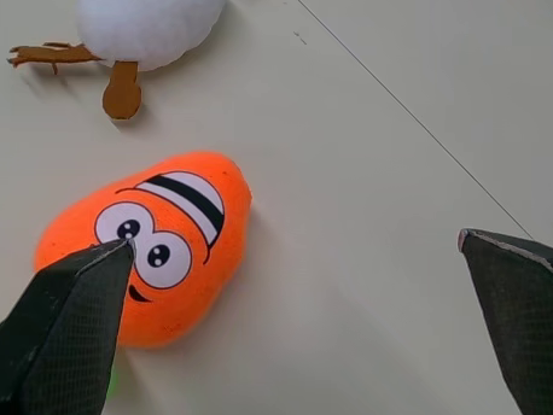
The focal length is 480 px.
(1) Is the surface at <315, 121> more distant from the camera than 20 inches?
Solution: No
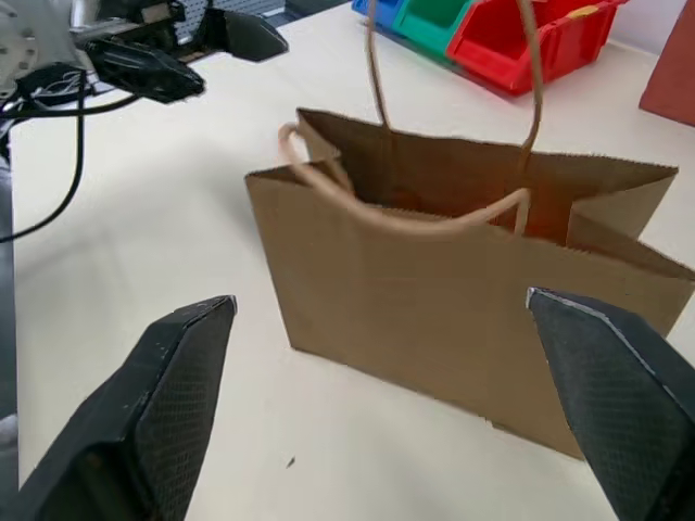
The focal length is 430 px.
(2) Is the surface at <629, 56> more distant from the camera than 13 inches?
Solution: Yes
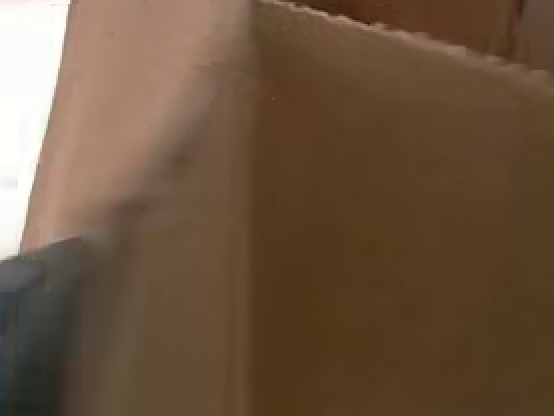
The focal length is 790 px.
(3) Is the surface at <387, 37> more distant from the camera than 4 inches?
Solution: No
